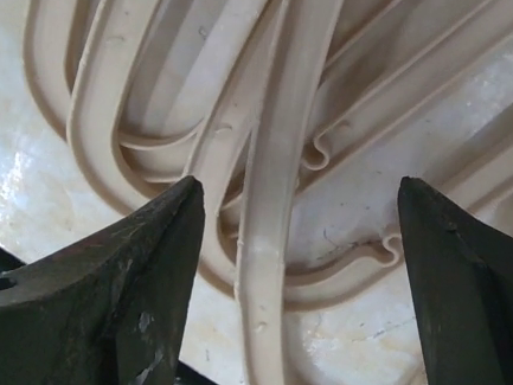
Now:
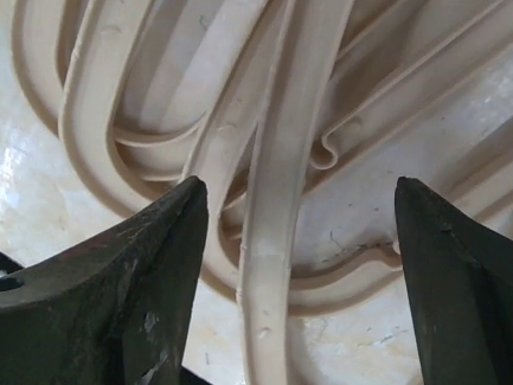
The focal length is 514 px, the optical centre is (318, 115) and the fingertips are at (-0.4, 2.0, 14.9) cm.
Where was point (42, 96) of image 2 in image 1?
[50, 102]
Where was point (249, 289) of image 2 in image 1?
[246, 284]
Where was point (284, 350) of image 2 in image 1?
[281, 344]
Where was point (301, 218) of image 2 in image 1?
[295, 216]
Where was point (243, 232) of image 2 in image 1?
[240, 231]
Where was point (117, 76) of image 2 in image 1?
[122, 83]
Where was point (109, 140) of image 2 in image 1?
[114, 144]
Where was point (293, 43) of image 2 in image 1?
[284, 50]
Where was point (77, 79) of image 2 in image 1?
[84, 86]
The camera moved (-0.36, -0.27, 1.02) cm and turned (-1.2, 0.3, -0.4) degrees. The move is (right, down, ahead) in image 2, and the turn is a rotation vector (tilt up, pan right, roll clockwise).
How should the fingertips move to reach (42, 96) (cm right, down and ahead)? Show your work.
Match in image 1: (50, 102)
Lens distortion: small
With the camera's turn undone = (50, 102) rotated by (1.2, -0.3, 0.4) degrees = (46, 89)
Parallax in y = 89 - 96 = -7 px, too small to triangulate
Depth by eye: about 17.2 cm
Right of the camera = (x - centre x) * depth / focal length = (42 - 318) * 17.2 / 514 = -9.2 cm
Down from the camera = (y - centre y) * depth / focal length = (96 - 115) * 17.2 / 514 = -0.6 cm
From the fingertips = (right, down, depth) - fingertips = (-9.2, -0.6, 17.2) - (-0.4, 2.0, 14.9) = (-8.8, -2.6, 2.3) cm
If I closed now, would that point be between the fingertips? no
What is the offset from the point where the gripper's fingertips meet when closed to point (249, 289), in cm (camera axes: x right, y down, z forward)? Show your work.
Match in image 1: (246, 284)
Lens distortion: small
With the camera's turn undone = (246, 284) rotated by (1.2, -0.3, 0.4) degrees = (243, 272)
Parallax in y = 272 - 289 = -17 px
Pixels from centre = 272 - 115 = 157 px
Depth = (focal length * move down - pixels from centre * move ahead) / parallax = (514 * (-0.27) - 157 * 1.02) / (-17) = (-138.78 - 160.14) / (-17) = -298.92 / (-17) = 17.6 cm
Right of the camera = (x - centre x) * depth / focal length = (249 - 318) * 17.6 / 514 = -2.4 cm
Down from the camera = (y - centre y) * depth / focal length = (289 - 115) * 17.6 / 514 = 6.0 cm
From the fingertips = (right, down, depth) - fingertips = (-2.4, 6.0, 17.6) - (-0.4, 2.0, 14.9) = (-2.0, 4.0, 2.7) cm
If I closed now, would that point be between the fingertips? no
